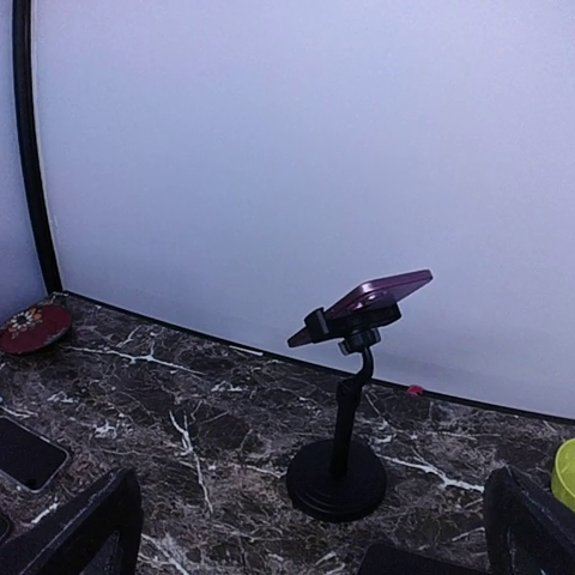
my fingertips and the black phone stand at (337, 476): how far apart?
0.358 metres
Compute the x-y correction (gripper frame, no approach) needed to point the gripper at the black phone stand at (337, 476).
0.028 metres to the right, 0.277 metres down
